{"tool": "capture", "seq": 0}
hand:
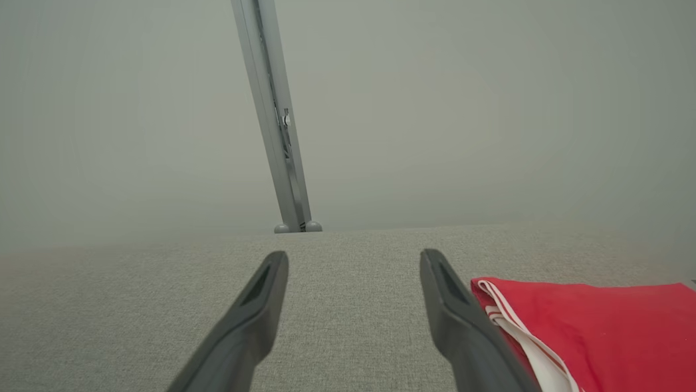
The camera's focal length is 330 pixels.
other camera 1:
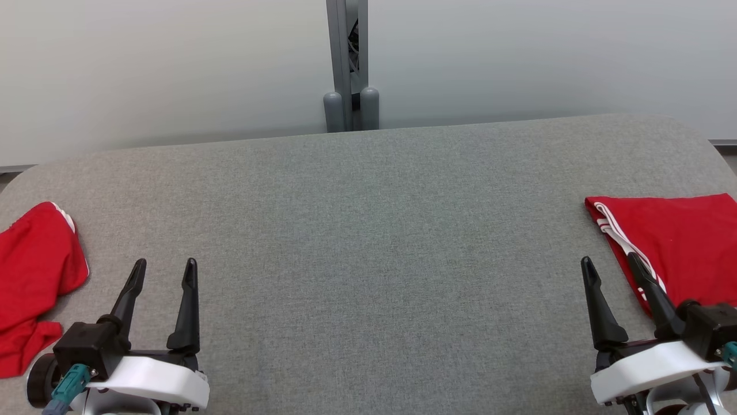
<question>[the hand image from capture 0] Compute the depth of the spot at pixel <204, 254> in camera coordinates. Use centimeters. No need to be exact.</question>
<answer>44</answer>
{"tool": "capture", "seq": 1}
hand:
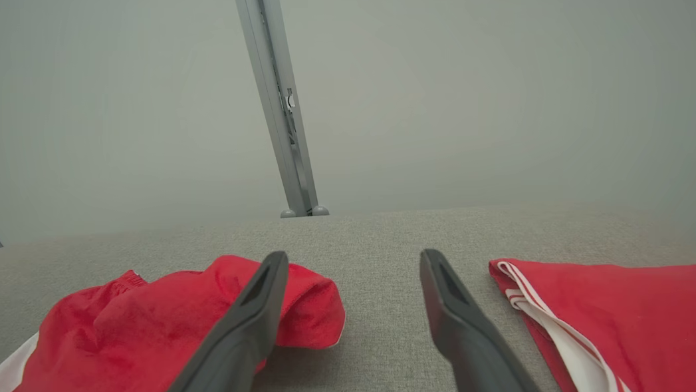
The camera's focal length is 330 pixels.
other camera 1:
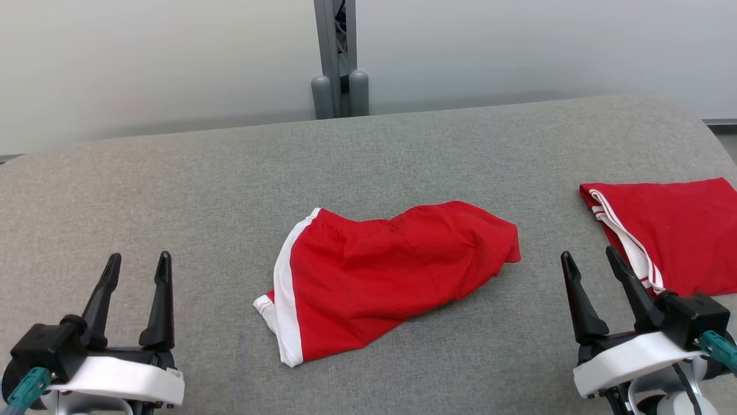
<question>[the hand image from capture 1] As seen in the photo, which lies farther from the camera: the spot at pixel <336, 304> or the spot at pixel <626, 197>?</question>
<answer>spot at pixel <626, 197></answer>
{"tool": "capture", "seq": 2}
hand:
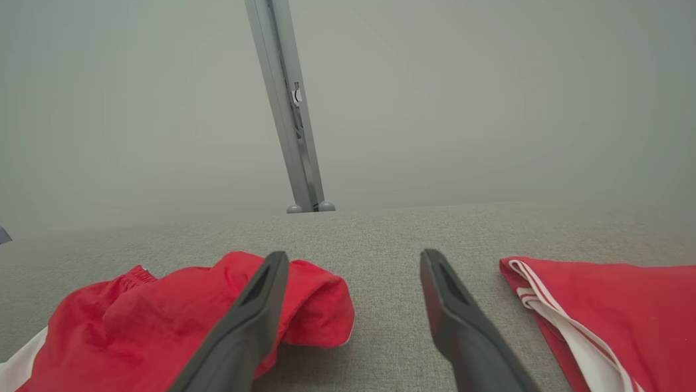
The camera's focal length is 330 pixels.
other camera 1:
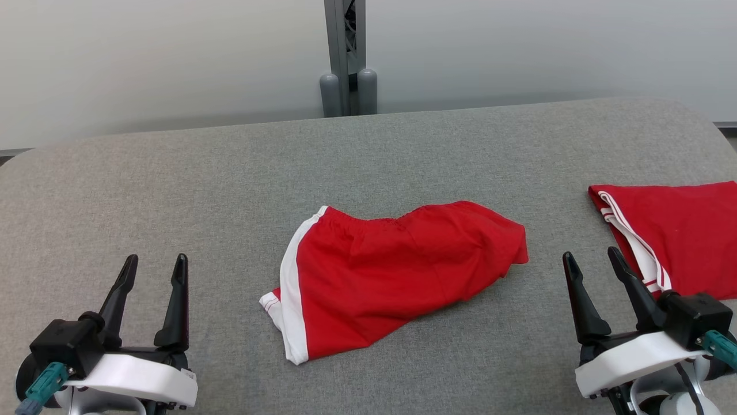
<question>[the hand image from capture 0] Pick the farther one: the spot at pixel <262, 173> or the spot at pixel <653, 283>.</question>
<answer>spot at pixel <262, 173></answer>
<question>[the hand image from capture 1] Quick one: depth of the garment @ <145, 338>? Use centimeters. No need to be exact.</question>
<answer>21</answer>
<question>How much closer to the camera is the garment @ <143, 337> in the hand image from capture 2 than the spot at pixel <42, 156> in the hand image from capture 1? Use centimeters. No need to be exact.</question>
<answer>57</answer>
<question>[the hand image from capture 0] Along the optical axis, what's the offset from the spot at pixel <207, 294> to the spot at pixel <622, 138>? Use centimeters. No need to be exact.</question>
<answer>27</answer>
